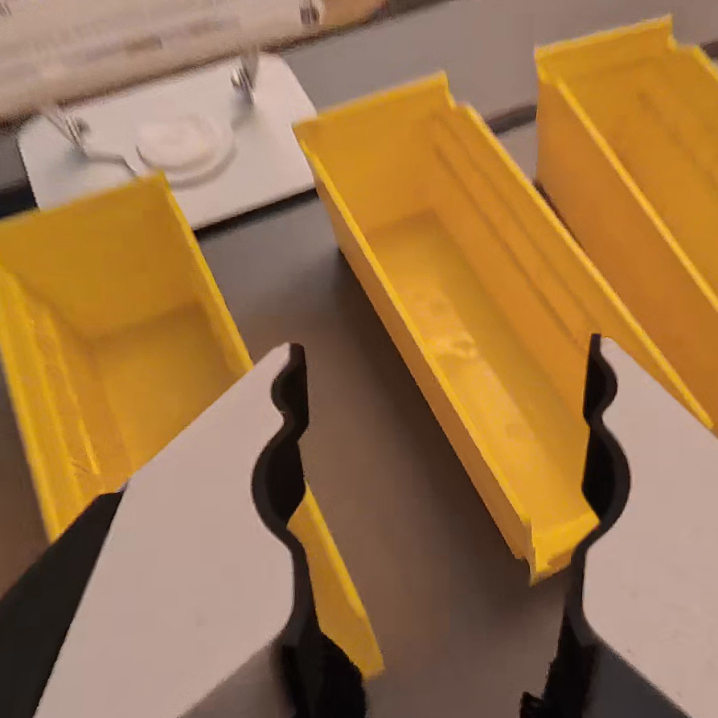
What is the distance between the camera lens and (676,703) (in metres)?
0.058

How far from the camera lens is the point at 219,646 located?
71 mm

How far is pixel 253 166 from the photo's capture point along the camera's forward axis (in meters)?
0.541

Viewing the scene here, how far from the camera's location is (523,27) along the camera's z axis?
0.613m

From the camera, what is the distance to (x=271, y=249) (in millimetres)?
500

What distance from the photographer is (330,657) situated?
0.328 m

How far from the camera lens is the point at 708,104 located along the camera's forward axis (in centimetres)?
41.6

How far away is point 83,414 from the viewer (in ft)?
1.263
